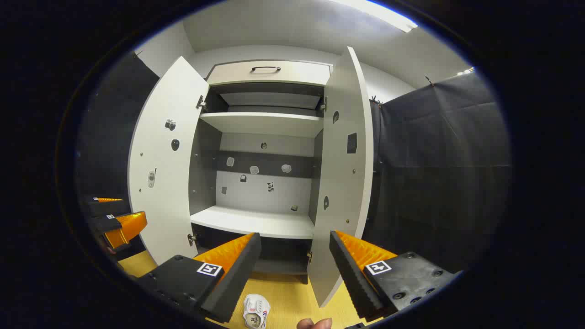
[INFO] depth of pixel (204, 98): 43.3 centimeters
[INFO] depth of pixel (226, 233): 68.3 centimeters
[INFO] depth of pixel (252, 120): 52.2 centimeters
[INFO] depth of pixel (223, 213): 57.2 centimeters
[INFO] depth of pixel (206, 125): 53.1 centimeters
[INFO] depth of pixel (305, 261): 51.8 centimeters
